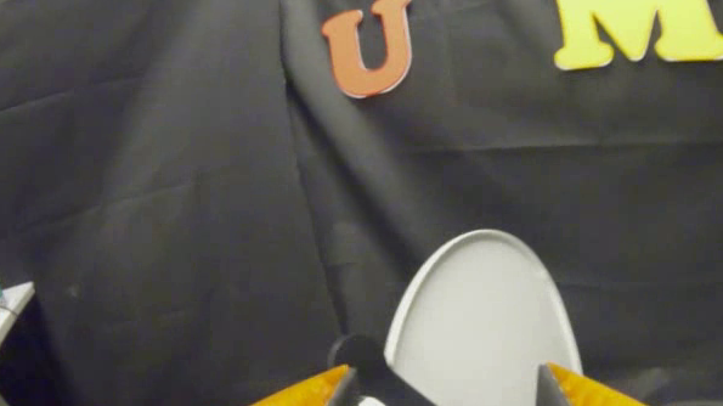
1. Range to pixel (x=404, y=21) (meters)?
About 1.06 m from the camera.
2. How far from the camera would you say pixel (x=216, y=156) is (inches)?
Somewhere near 48 in.
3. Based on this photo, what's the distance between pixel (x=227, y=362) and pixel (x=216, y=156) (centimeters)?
About 80 cm, straight-line.
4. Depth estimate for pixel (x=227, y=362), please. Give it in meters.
It's roughly 1.22 m from the lens.
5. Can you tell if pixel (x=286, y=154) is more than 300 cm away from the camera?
No.
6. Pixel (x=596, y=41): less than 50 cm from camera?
No.
